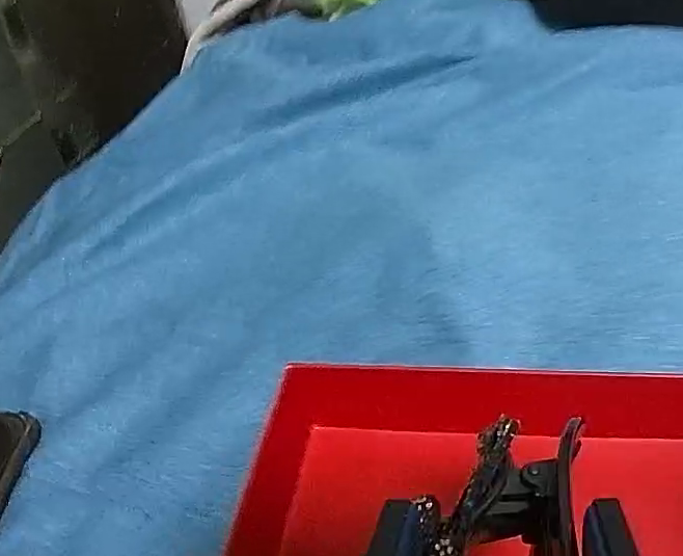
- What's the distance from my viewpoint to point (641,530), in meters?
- 0.176m.
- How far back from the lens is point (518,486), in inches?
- 5.1in.
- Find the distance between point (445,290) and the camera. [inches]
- 11.3in.
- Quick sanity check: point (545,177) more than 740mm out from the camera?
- Nope.
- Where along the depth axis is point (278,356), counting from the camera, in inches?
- 11.2in.
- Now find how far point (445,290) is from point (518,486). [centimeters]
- 16.2cm.
